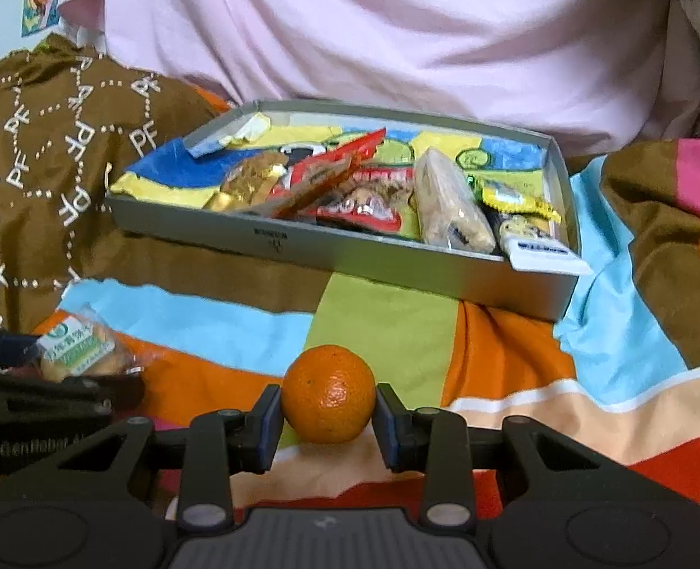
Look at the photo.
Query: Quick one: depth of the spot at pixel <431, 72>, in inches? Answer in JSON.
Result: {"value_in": 15.6}
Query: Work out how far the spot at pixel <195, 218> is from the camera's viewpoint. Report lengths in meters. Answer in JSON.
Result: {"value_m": 0.267}
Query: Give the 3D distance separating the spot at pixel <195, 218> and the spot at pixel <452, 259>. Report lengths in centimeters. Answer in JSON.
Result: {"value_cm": 17.0}
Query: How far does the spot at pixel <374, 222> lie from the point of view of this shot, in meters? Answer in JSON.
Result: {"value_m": 0.240}
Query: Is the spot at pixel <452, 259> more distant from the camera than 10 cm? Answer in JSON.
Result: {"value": true}
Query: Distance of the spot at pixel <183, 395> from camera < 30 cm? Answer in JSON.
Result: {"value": true}
